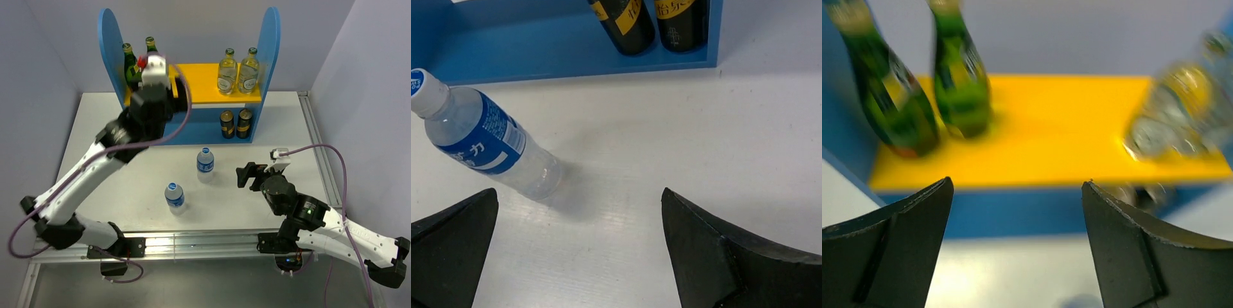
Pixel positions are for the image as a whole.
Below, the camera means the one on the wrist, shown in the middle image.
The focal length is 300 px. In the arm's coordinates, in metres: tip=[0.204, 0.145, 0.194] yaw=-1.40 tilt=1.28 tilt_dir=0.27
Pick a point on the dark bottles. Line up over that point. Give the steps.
Dark bottles: pixel (620, 13)
Where the gripper would land: (643, 243)
Error right in the image: about 0.006 m (measured parallel to the ground, though from here the point appears left of the landing spot)
Error up in the image: about 0.240 m
Image right, in the arm's axes = (cos(yaw), sin(yaw)) = (cos(-1.40), sin(-1.40)) = (0.170, -0.985)
Image up, in the arm's axes = (-sin(yaw), cos(yaw)) = (0.985, 0.170)
Move = error right * image right + error up * image up = 0.006 * (0.170, -0.985) + 0.240 * (0.985, 0.170) = (0.237, 0.035) m
Target = tip + move = (0.204, 0.145) + (0.237, 0.035) = (0.441, 0.180) m
Distance to move = sqrt(0.237^2 + 0.035^2) = 0.240 m
Lined up before the move (within 0.02 m)? 0.240 >= 0.02, so no
